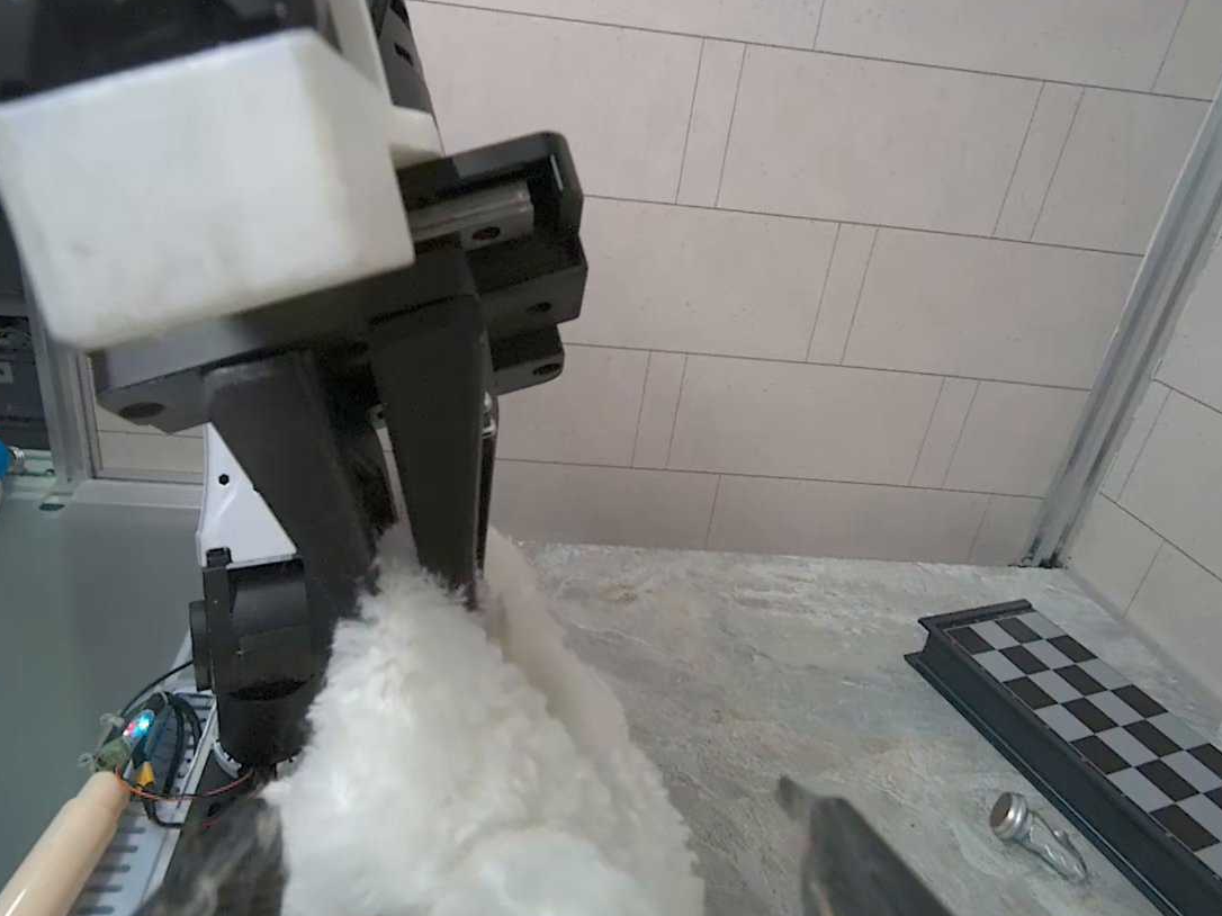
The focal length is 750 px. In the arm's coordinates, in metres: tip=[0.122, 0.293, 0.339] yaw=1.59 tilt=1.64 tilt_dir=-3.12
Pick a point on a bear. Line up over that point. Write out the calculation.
Bear: pixel (486, 793)
Spot straight below the gripper: (503, 914)
Gap right in the picture: about -0.004 m
Gap up in the picture: about 0.014 m
Picture right, in the arm's axes = (cos(yaw), sin(yaw)) = (cos(1.59), sin(1.59)) = (-0.019, 1.000)
Picture up, in the arm's axes = (-sin(yaw), cos(yaw)) = (-1.000, -0.019)
Move = gap right * picture right + gap up * picture up = -0.004 * (-0.019, 1.000) + 0.014 * (-1.000, -0.019) = (-0.014, -0.004) m
New position = tip + move = (0.122, 0.293) + (-0.014, -0.004) = (0.108, 0.289) m
Length of the move = sqrt((-0.014)^2 + (-0.004)^2) = 0.015 m
Already lined up (within 0.02 m)? 0.015 < 0.02, so yes
